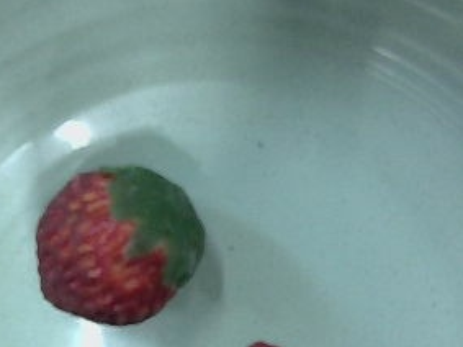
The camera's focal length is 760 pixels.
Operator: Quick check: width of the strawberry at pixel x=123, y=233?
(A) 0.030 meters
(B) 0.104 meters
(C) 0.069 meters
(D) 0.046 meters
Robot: A
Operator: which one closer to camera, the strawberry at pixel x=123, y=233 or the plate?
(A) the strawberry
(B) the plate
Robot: A
